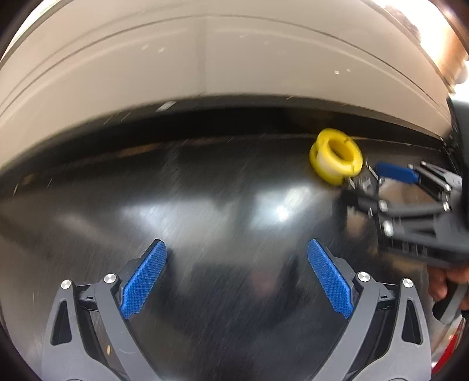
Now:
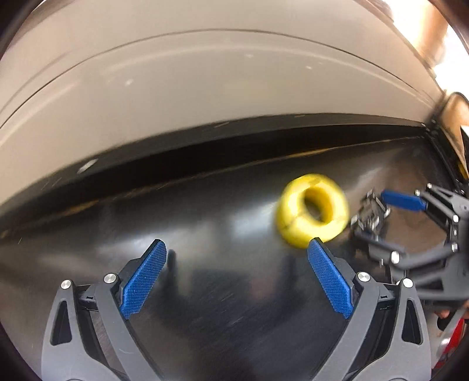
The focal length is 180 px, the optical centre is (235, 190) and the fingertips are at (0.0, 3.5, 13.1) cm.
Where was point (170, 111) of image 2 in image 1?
[254, 78]
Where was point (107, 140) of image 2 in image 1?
[189, 88]
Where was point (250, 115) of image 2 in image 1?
[308, 96]
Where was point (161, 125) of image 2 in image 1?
[242, 88]
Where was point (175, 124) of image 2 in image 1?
[253, 90]
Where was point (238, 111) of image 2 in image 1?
[302, 91]
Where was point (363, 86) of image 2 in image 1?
[392, 92]
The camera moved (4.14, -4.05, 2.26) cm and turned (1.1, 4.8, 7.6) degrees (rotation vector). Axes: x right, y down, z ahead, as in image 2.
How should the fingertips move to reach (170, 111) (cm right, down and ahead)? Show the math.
In image 1: (254, 78)
Lens distortion: too large to triangulate
Depth by eye ≈ 12.0 cm
Right of the camera ≈ -4.9 cm
Down from the camera ≈ -5.9 cm
Offset = (right, down, depth) - fingertips = (-4.9, -5.9, 12.0) - (0.0, 3.5, 13.1) = (-4.9, -9.4, -1.1) cm
Between the fingers? no
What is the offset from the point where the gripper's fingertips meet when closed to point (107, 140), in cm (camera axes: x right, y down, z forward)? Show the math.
In image 1: (189, 88)
Lens distortion: too large to triangulate
Depth by eye ≈ 11.5 cm
Right of the camera ≈ -10.4 cm
Down from the camera ≈ -4.0 cm
Offset = (right, down, depth) - fingertips = (-10.4, -4.0, 11.5) - (0.0, 3.5, 13.1) = (-10.4, -7.5, -1.6) cm
Between the fingers? no
